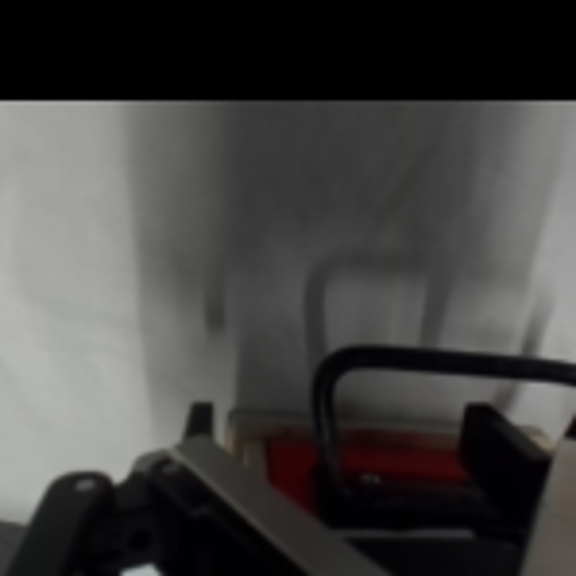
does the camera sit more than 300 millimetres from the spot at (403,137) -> no
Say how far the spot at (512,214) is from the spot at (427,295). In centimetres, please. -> 4.3 centimetres
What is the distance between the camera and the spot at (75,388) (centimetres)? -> 19.8 centimetres
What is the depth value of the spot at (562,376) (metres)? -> 0.163 metres
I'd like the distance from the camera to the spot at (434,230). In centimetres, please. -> 19.5 centimetres
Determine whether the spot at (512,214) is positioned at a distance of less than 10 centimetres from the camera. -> no
